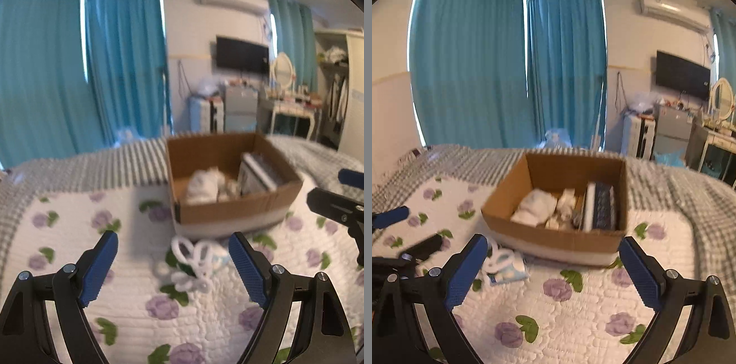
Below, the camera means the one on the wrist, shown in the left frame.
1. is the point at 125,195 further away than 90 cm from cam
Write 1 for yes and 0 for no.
0
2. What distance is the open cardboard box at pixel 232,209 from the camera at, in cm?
~22.4 cm
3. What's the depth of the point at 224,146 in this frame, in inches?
~14.8 in
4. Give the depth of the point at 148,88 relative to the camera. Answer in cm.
~183.1 cm
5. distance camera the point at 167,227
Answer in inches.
~12.1 in
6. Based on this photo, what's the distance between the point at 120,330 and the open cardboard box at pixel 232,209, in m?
~0.231 m
